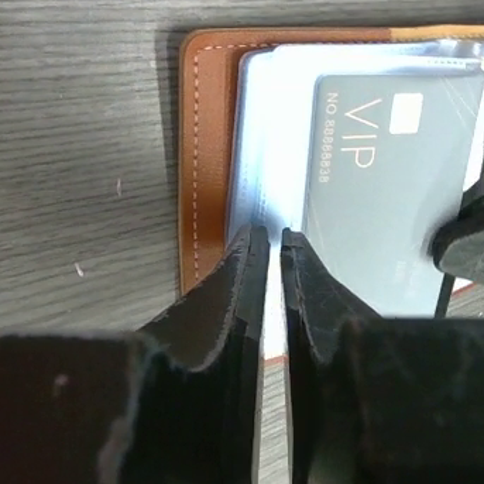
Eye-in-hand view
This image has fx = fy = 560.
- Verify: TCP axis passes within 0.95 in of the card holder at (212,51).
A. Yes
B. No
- B.
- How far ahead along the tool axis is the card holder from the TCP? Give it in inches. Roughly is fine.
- 1 in
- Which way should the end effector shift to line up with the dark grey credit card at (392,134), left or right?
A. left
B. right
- B.
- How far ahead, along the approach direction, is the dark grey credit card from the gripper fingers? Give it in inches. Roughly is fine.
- 1 in
